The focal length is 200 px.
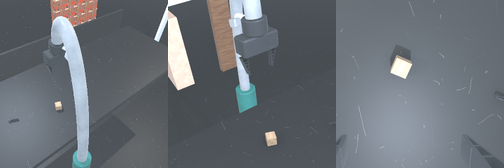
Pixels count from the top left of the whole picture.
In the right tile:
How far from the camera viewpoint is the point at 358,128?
468 millimetres

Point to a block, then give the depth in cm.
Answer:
(401, 66), 39.9 cm

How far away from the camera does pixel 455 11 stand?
41.3cm

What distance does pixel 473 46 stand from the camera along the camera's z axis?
1.445 feet

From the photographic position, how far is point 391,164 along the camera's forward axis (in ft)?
1.679

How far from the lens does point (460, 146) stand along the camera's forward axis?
519mm

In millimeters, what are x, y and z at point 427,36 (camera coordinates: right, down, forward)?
(14, -100, 421)

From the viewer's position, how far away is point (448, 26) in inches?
16.52

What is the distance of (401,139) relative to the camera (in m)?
0.492

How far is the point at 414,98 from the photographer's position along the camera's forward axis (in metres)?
0.461

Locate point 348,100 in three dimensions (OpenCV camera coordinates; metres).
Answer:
(-0.168, 0.039, 0.442)
